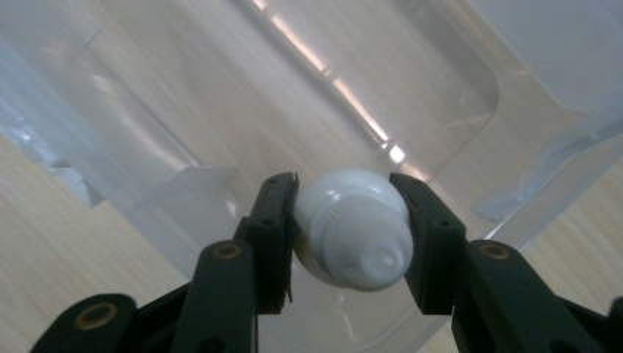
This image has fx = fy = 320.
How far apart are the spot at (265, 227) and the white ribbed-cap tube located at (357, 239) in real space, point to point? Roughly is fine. approx. 2 cm
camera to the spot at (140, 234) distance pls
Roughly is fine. approx. 21 cm
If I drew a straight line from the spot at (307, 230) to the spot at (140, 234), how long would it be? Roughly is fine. approx. 17 cm
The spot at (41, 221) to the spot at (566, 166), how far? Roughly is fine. approx. 35 cm
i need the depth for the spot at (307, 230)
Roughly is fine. approx. 8 cm
